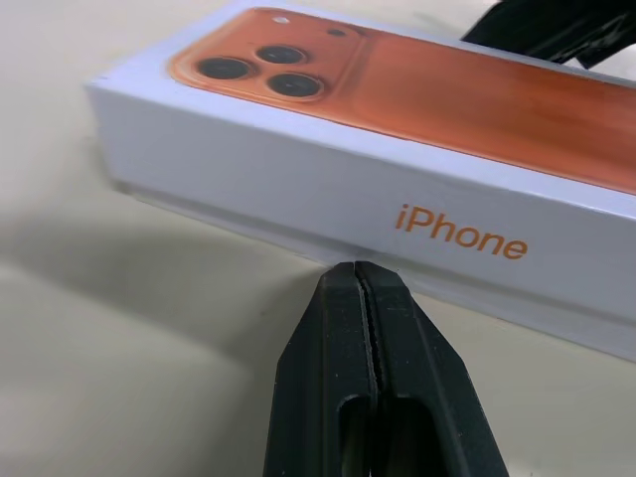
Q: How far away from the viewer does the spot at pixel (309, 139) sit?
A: approx. 0.083 m
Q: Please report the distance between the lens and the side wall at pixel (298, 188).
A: approx. 0.091 m
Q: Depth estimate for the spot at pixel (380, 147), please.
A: approx. 0.083 m
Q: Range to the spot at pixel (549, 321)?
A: approx. 0.097 m
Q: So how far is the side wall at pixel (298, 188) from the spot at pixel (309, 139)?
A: approx. 0.013 m
